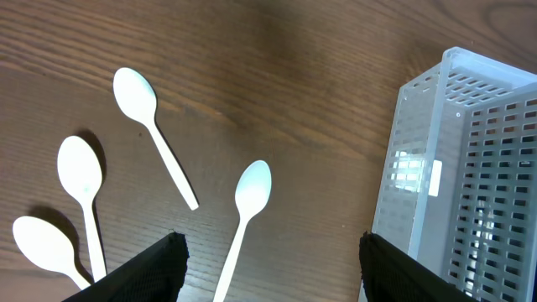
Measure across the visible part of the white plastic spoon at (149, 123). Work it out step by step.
True size ~ 16.9 cm
Edges: (120, 69), (196, 207)
Size in the image = sqrt((196 - 120)**2 + (207 - 69)**2) = 158 px
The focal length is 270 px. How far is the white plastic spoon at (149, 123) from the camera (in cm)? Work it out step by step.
Distance = focal length * true size / size in the image = 270 * 16.9 / 158 = 28.9 cm
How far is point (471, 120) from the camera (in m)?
0.35
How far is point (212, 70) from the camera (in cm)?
30.7
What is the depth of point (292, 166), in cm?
31.6
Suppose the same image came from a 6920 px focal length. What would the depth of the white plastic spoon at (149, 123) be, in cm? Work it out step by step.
Distance = focal length * true size / size in the image = 6920 * 16.9 / 158 = 740.2 cm
